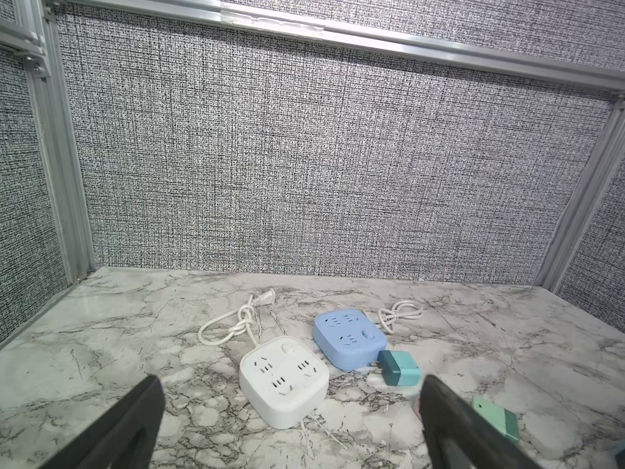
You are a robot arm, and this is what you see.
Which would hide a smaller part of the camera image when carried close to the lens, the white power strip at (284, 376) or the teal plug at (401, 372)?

The teal plug.

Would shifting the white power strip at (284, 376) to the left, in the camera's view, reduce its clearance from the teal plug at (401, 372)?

No.

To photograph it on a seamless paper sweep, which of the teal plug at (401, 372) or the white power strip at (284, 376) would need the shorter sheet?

The teal plug.

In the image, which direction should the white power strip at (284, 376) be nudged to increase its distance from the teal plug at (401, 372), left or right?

Left.

